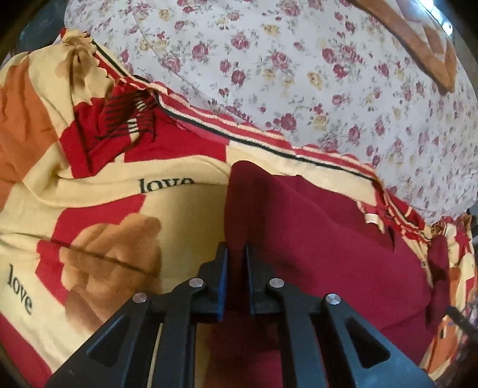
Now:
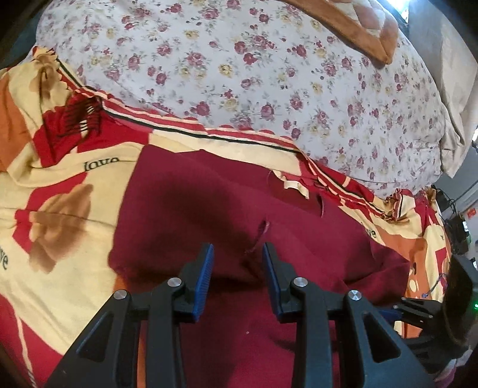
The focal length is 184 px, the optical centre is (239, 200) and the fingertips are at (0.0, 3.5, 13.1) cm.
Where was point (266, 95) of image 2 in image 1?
[354, 116]
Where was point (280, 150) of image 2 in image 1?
[360, 177]
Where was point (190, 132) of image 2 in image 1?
[275, 149]
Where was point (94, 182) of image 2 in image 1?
[159, 213]
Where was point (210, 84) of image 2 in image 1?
[298, 94]
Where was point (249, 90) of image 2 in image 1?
[340, 109]
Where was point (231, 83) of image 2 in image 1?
[321, 96]
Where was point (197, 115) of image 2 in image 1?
[280, 128]
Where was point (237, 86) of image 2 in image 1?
[327, 101]
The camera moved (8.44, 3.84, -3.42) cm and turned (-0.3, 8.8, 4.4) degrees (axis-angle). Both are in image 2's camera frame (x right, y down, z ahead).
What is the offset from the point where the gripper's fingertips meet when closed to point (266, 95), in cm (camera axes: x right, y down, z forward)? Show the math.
Match in image 1: (354, 116)
Lens distortion: too large to triangulate
Estimated depth ≈ 27.7 cm
Right of the camera ≈ 4.6 cm
Down from the camera ≈ -18.0 cm
From the fingertips = (right, down, depth) - fingertips = (4.6, -18.0, 27.7) - (0.0, 3.5, 13.1) = (4.6, -21.5, 14.6) cm
Between the fingers? no
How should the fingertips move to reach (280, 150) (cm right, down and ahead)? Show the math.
Match in image 1: (360, 177)
Lens distortion: too large to triangulate
Estimated depth ≈ 32.5 cm
Right of the camera ≈ 7.6 cm
Down from the camera ≈ -9.2 cm
From the fingertips = (right, down, depth) - fingertips = (7.6, -9.2, 32.5) - (0.0, 3.5, 13.1) = (7.6, -12.7, 19.4) cm
Between the fingers? no
